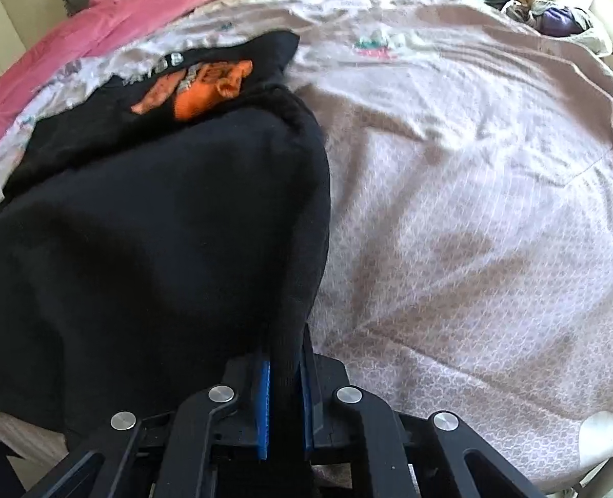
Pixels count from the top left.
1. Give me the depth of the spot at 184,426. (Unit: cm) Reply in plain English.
Roughly 6.0 centimetres.
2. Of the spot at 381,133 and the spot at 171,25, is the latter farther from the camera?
yes
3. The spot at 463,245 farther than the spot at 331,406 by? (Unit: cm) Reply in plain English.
4.8 centimetres.
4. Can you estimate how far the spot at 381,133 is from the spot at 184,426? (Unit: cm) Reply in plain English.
roughly 17.4 centimetres
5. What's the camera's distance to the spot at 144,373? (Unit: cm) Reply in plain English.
11.9 centimetres, roughly.
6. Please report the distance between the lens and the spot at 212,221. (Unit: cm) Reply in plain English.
Somewhere near 15.2 centimetres.
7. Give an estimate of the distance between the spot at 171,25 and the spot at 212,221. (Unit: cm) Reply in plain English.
99.6 centimetres
